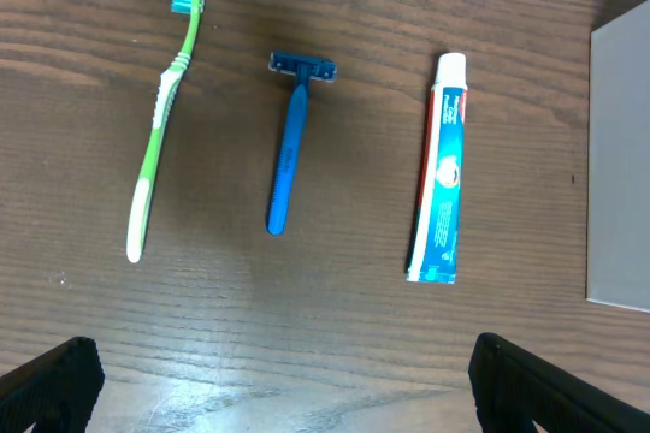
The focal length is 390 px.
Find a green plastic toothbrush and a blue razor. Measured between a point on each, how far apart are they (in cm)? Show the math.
Green plastic toothbrush: pixel (172, 78), depth ≈ 23.6 cm
Blue razor: pixel (309, 67), depth ≈ 24.3 cm
Offset in the image plane ≈ 8.4 cm
Depth offset = 24.3 − 23.6 = 0.7 cm
Distance = √(offset in the image plane² + depth offset²) = √(8.4² + 0.7²) = 8.4 cm
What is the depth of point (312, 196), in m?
0.249
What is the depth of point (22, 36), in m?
0.239
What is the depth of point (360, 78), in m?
0.256
